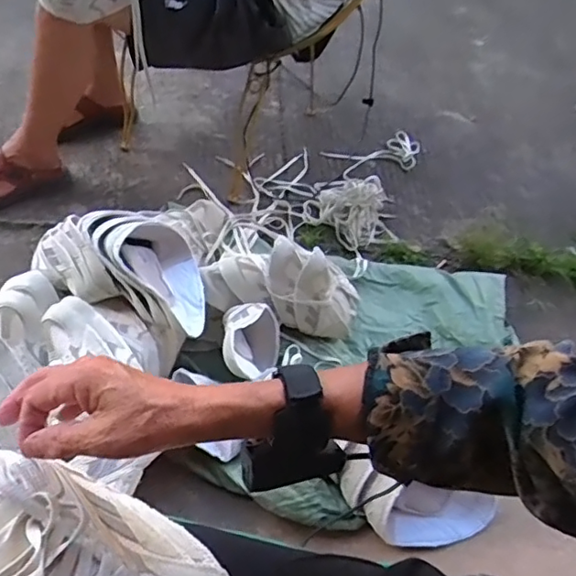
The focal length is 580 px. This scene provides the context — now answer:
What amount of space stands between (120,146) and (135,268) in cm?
42.4

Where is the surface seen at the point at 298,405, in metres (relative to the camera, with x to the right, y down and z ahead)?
(0.006, 0.069, 0.339)

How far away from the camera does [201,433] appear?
334 mm

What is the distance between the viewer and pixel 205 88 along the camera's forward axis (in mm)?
1287

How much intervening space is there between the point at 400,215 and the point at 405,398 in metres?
0.732

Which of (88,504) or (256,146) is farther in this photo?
(256,146)

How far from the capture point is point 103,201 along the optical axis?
1.120m

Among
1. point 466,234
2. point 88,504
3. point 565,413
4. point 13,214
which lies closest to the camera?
point 565,413

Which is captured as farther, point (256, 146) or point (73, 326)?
point (256, 146)

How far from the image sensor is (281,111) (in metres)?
1.236

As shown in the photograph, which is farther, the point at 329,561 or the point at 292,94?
the point at 292,94

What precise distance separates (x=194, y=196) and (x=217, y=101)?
0.268 meters

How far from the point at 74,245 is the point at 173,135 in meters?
0.453

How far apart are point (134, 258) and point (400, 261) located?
0.448m

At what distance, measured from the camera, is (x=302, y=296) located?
905 mm

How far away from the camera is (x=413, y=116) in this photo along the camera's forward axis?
106.5cm

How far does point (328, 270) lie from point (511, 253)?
285 mm

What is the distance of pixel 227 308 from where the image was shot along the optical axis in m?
0.915

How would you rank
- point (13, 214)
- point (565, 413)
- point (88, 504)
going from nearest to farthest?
point (565, 413), point (88, 504), point (13, 214)

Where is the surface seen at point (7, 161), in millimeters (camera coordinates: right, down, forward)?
(-519, -233, 1069)

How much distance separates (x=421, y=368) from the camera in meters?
0.339

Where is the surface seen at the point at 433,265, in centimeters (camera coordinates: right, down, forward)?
(24.3, -3.7, 98.8)

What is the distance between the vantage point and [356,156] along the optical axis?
1118 mm
